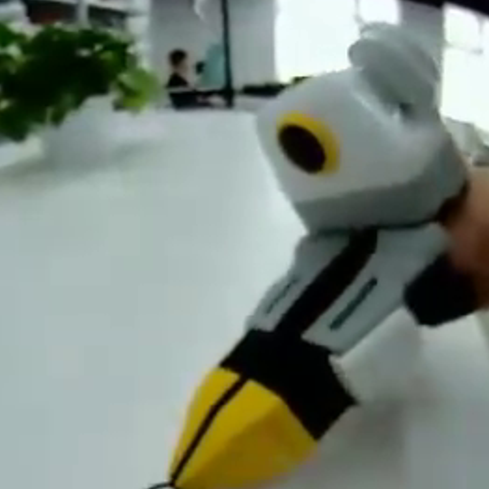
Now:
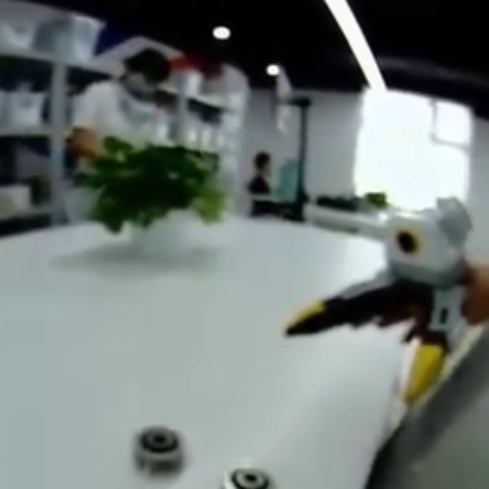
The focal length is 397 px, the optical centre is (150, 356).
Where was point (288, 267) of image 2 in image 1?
[248, 149]
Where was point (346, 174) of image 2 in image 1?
[268, 62]
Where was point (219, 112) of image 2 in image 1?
[123, 16]
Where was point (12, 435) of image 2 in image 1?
out of view
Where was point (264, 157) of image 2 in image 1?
[179, 54]
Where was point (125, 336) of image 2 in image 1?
[51, 277]
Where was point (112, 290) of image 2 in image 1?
[24, 211]
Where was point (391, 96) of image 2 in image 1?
out of view
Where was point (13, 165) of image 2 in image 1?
out of view
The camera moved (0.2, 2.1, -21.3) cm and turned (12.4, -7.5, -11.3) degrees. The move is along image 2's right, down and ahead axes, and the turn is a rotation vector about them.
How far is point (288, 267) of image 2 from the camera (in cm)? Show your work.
Match in image 1: (248, 149)
Lens distortion: too large to triangulate
Depth by eye ≈ 94.0 cm
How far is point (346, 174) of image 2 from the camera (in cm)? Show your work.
Match in image 1: (268, 62)
Lens distortion: too large to triangulate
Depth by eye ≈ 415.4 cm
